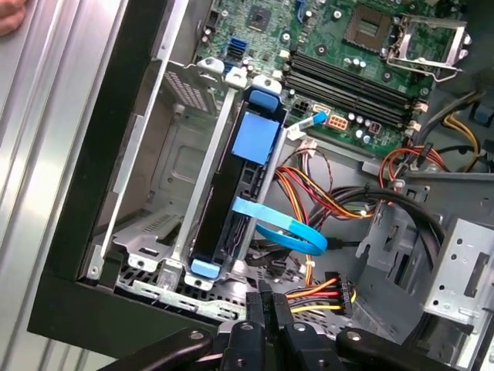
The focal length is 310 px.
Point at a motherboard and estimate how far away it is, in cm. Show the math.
Position in the image: (321, 46)
Edges: (210, 13), (431, 87)
Size in the image = sqrt((431 - 210)**2 + (87 - 13)**2) = 233 px
Actual size ~ 24.4 cm
Depth = focal length * actual size / size in the image = 310 * 24.4 / 233 = 32.5 cm
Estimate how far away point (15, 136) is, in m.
0.326
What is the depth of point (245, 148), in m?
0.179
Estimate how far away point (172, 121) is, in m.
0.327
